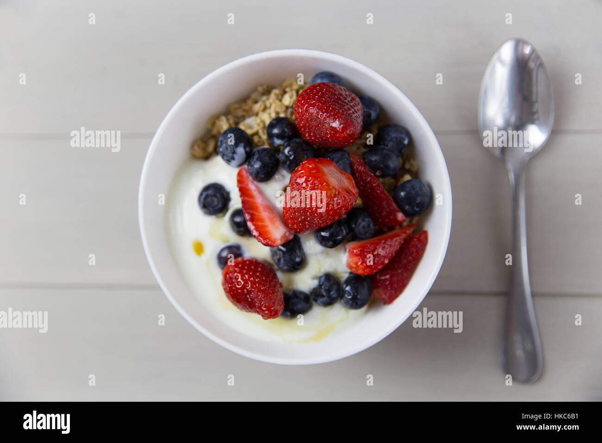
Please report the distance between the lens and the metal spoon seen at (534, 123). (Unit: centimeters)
Measured from the camera, the metal spoon seen at (534, 123) is 33.2 cm away.
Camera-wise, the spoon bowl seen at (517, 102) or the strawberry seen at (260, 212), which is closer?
Depth-wise, of the spoon bowl seen at (517, 102) and the strawberry seen at (260, 212), the nearer is the strawberry.
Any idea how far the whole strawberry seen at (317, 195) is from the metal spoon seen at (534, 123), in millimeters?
Measured in 3D, the distance from the whole strawberry seen at (317, 195) to the metal spoon seen at (534, 123) is 147 mm.
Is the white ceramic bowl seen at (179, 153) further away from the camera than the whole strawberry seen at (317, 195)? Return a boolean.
true
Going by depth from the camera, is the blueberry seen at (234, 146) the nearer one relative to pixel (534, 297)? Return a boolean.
true
